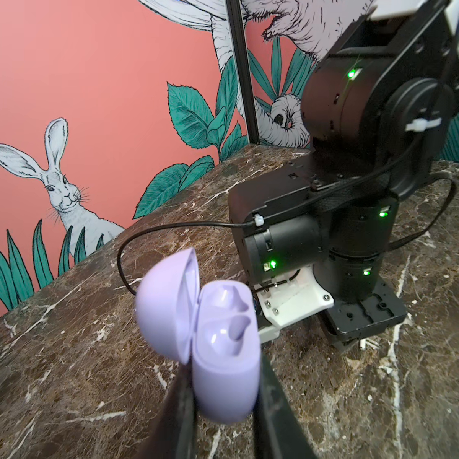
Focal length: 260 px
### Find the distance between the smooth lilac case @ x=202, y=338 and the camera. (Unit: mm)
about 73 millimeters

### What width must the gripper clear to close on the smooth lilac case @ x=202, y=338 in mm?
about 28 millimeters

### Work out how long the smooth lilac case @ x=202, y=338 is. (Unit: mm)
about 46 millimeters

